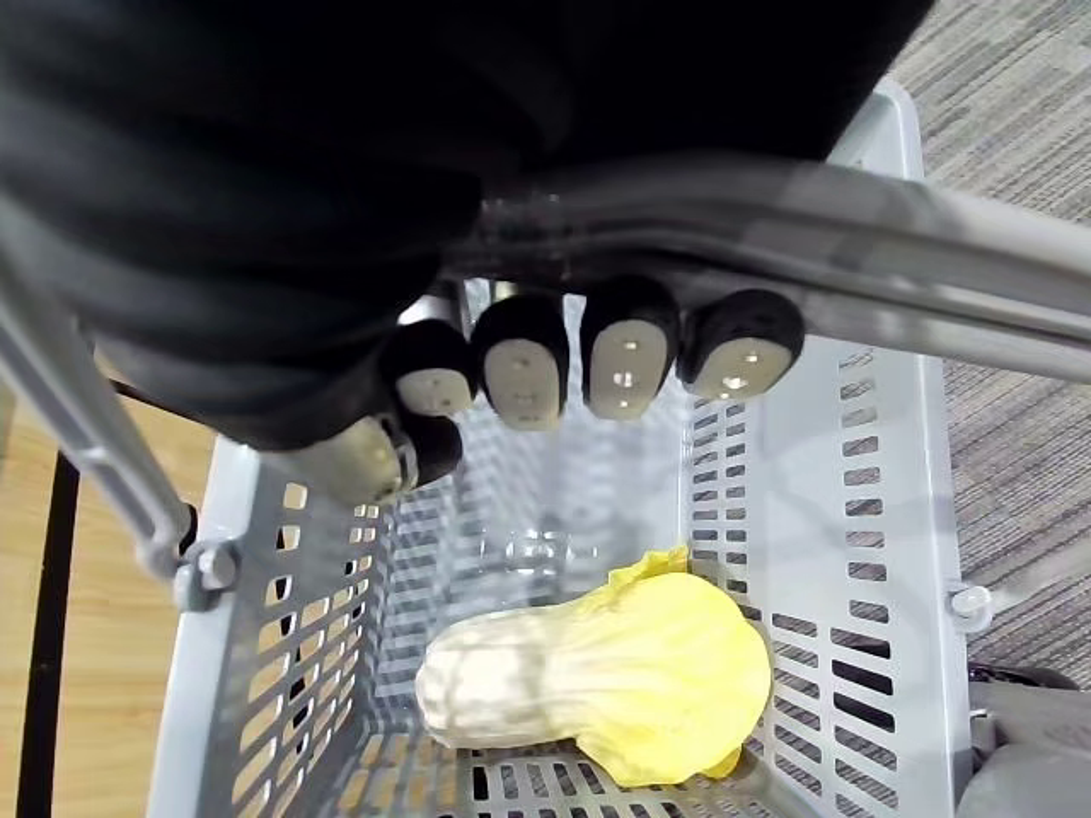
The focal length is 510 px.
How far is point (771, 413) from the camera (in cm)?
27.3
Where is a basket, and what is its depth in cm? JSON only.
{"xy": [808, 493], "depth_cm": 24.3}
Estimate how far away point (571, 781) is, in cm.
25.3
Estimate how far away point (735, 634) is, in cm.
26.0
